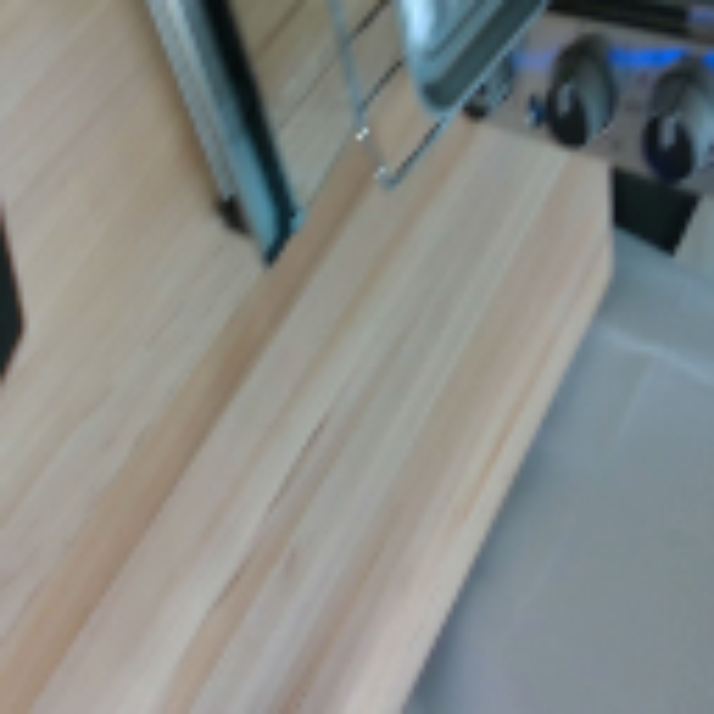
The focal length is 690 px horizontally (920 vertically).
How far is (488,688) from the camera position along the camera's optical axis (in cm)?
70.8

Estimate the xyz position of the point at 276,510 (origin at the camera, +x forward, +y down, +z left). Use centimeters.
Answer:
(47.1, 8.0, 5.6)

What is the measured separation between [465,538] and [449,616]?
0.083 metres

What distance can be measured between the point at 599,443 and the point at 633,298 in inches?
6.40

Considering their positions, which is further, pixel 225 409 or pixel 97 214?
pixel 225 409

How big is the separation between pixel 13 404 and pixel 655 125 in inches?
13.51

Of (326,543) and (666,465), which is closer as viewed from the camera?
(326,543)

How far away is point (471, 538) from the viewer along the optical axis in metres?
0.701

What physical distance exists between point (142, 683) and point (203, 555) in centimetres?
6.5

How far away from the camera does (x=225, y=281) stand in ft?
1.299

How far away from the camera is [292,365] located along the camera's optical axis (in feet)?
1.482

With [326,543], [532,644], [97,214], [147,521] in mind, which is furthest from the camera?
[532,644]

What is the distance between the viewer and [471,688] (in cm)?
71.0

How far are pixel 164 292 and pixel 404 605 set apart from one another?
14.01 inches

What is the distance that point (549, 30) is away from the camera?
400 millimetres

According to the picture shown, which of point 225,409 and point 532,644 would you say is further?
point 532,644

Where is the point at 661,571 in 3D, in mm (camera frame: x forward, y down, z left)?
(724, 169, -315)

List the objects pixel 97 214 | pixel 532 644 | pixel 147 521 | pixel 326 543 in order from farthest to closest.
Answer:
pixel 532 644 > pixel 326 543 > pixel 147 521 > pixel 97 214

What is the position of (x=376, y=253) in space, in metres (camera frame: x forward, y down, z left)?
(0.489, -0.054, -0.013)

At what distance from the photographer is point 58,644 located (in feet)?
1.210

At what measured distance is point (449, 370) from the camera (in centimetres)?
59.9

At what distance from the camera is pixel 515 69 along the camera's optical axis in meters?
0.427

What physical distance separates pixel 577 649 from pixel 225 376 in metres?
0.474
